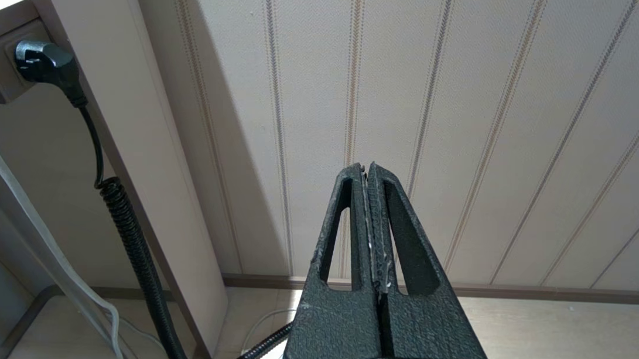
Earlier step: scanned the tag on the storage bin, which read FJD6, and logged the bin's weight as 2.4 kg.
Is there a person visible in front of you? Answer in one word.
No
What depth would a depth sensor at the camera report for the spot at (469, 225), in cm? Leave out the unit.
70.6
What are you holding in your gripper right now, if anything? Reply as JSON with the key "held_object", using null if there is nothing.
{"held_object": null}
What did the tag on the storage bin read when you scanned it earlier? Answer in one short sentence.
The tag on the storage bin read FJD6.
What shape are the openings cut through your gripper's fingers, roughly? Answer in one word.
Triangular
